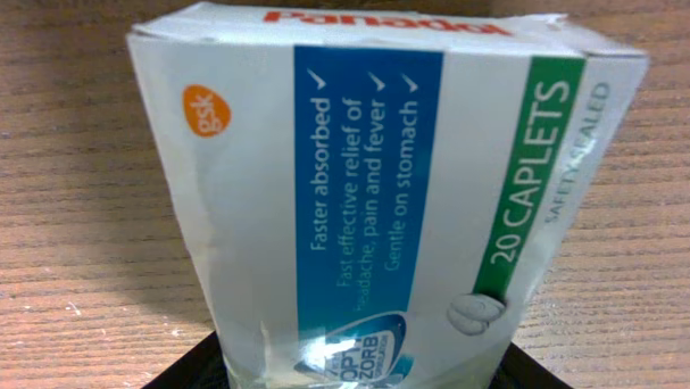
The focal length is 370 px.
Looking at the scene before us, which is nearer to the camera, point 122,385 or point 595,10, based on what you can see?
point 595,10

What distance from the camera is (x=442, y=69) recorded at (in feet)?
0.137

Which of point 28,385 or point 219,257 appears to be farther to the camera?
point 28,385

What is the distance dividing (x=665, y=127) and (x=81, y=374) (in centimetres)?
15.9

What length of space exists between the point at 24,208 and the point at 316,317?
2.73 inches

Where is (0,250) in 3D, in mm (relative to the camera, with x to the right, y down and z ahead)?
(-79, 13, 84)

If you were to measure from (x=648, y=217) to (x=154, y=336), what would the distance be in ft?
0.418

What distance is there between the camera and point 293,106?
0.141 feet

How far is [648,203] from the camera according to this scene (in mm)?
84

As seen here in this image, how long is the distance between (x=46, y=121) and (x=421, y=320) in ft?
0.259

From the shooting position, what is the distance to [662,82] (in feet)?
0.233

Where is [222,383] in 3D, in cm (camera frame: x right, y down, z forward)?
(-2.4, 3.7, 7.1)

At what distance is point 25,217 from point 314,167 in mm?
74

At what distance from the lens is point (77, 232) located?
82 millimetres

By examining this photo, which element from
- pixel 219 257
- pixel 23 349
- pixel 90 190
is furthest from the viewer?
pixel 23 349

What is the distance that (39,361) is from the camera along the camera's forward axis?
0.101m

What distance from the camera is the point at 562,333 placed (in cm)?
10.3

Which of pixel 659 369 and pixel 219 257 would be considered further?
pixel 659 369

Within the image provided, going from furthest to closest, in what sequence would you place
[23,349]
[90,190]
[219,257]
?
[23,349] → [90,190] → [219,257]

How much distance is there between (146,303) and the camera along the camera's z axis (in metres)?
0.092

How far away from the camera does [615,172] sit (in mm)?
80

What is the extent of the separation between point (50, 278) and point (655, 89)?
0.138 m

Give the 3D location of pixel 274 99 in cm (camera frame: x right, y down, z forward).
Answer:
(-0.8, -1.1, 4.3)
